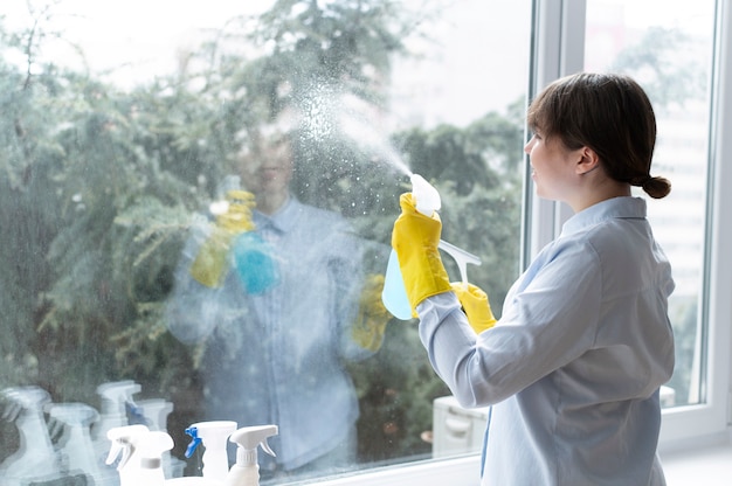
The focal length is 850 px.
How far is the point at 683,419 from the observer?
2.13 metres

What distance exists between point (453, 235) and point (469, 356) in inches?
24.4

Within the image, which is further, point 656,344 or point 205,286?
point 205,286

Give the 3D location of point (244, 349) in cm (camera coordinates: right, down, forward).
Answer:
(-21, 19, 149)

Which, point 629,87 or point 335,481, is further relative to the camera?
point 335,481

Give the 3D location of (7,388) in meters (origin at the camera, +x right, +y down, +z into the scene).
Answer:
(-0.54, 0.22, 1.28)

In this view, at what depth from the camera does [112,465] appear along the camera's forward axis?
4.45 ft

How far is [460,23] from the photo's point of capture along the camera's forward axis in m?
1.72

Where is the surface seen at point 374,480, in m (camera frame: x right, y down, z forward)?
(0.02, 0.45, 1.62)

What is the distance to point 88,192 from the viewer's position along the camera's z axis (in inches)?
52.6

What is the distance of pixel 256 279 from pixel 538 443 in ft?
1.89

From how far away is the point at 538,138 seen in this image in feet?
4.07

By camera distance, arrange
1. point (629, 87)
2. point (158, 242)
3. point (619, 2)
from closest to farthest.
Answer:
1. point (629, 87)
2. point (158, 242)
3. point (619, 2)

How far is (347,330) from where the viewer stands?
1.61m

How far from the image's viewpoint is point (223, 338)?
1466 millimetres

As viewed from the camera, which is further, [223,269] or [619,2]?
[619,2]

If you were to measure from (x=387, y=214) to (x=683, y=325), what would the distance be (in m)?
0.98

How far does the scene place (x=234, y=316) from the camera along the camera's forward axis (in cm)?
147

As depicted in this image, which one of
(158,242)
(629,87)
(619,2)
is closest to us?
(629,87)

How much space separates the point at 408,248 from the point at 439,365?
0.63 ft

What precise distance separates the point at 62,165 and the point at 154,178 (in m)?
0.15

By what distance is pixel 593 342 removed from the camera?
112 centimetres

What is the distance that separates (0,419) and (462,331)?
0.70 metres
